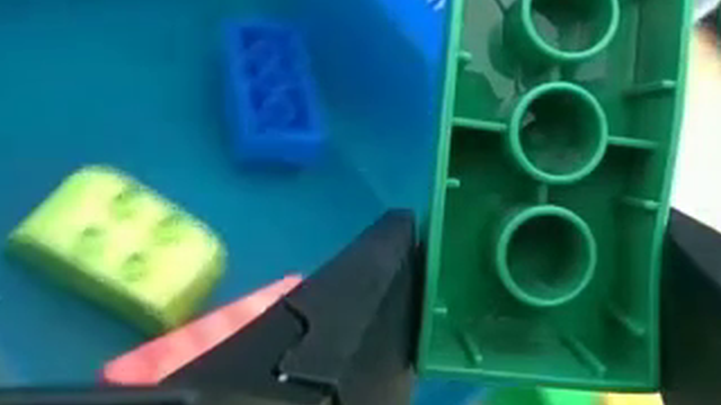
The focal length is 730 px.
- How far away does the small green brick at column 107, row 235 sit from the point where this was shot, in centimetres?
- 23 centimetres
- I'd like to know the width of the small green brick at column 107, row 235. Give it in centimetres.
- 4 centimetres
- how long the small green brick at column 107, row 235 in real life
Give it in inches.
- 2 inches
